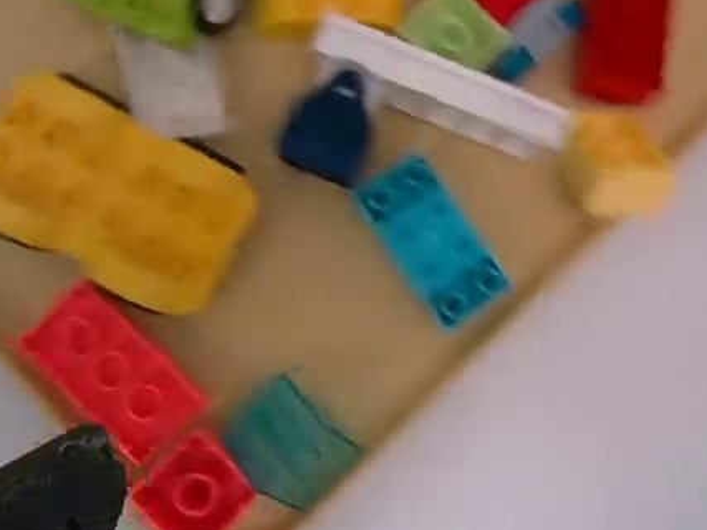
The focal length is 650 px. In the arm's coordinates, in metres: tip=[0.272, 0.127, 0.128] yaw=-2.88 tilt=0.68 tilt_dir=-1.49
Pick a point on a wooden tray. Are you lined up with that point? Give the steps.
Wooden tray: at (361, 340)
Where the gripper would land if lowered vertically: (368, 404)
Offset right in the picture ≈ -0.003 m
Offset up in the picture ≈ 0.025 m
Picture right, in the arm's axes = (cos(yaw), sin(yaw)) = (cos(-2.88), sin(-2.88)) = (-0.966, -0.259)
Picture up, in the arm's axes = (-sin(yaw), cos(yaw)) = (0.259, -0.966)
Move = offset right × picture right + offset up × picture up = -0.003 × (-0.966, -0.259) + 0.025 × (0.259, -0.966) = (0.009, -0.023) m
Target = tip + move = (0.272, 0.127) + (0.009, -0.023) = (0.281, 0.104) m
Length of the move = √(0.009² + (-0.023)²) = 0.025 m
Lined up (within 0.02 m)? 0.025 ≥ 0.02, so no
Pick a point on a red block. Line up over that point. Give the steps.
Red block: at (111, 371)
Where the gripper would land if lowered vertically: (368, 404)
Offset right in the picture ≈ -0.093 m
Offset up in the picture ≈ 0.012 m
Picture right, in the arm's axes = (cos(yaw), sin(yaw)) = (cos(-2.88), sin(-2.88)) = (-0.966, -0.259)
Picture up, in the arm's axes = (-sin(yaw), cos(yaw)) = (0.259, -0.966)
Move = offset right × picture right + offset up × picture up = -0.093 × (-0.966, -0.259) + 0.012 × (0.259, -0.966) = (0.093, 0.012) m
Target = tip + move = (0.272, 0.127) + (0.093, 0.012) = (0.365, 0.139) m
Length of the move = √(0.093² + 0.012²) = 0.094 m
Lined up before the move (within 0.02 m)? 0.094 ≥ 0.02, so no
